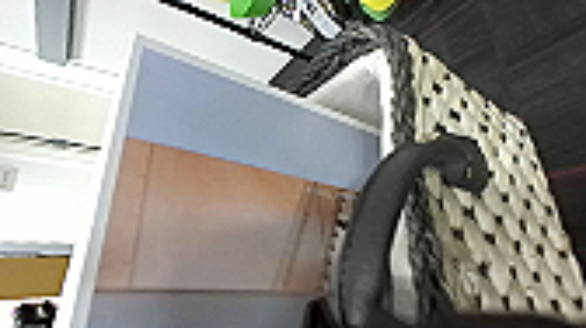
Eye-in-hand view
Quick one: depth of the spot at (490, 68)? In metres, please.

approx. 0.871 m

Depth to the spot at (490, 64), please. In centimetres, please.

approx. 87.2 cm

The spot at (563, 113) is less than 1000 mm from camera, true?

yes

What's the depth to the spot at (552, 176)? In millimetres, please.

approx. 719 mm

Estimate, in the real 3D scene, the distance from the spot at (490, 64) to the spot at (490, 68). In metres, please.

approx. 0.011 m

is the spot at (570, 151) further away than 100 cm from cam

no

